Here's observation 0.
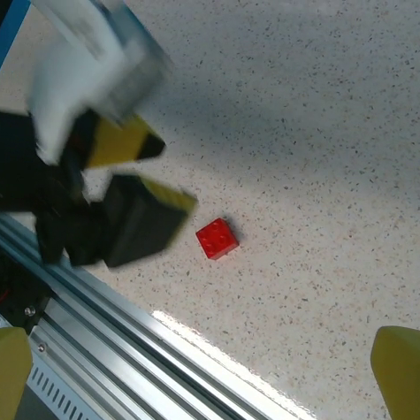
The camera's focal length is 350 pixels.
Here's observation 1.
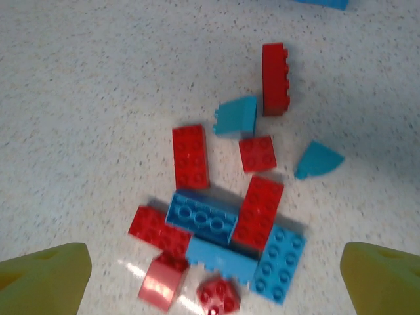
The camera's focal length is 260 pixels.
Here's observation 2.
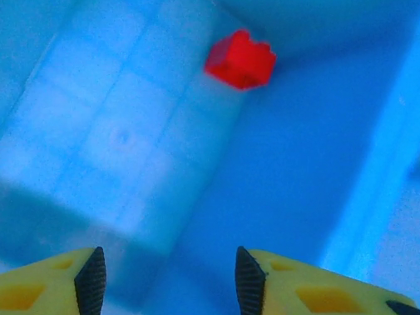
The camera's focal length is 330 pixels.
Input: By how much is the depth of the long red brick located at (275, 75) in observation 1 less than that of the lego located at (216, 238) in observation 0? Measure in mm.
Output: 109 millimetres
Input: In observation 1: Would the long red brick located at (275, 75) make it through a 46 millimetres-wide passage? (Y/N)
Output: Y
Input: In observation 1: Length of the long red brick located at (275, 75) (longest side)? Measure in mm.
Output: Approximately 69 millimetres
